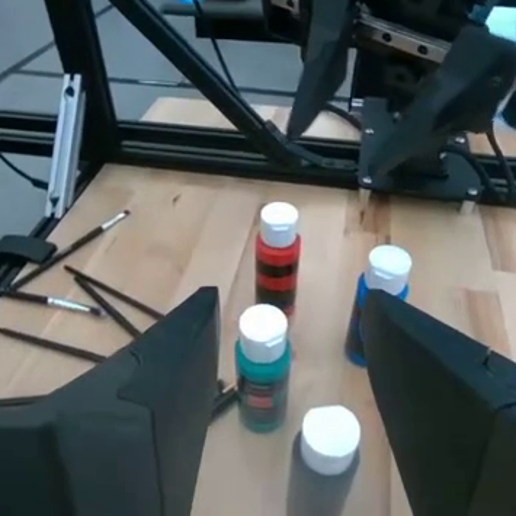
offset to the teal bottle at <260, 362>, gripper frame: Left: 0.7 cm, down: 9.6 cm, forward: 13.6 cm.
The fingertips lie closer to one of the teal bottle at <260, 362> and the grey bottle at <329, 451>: the grey bottle.
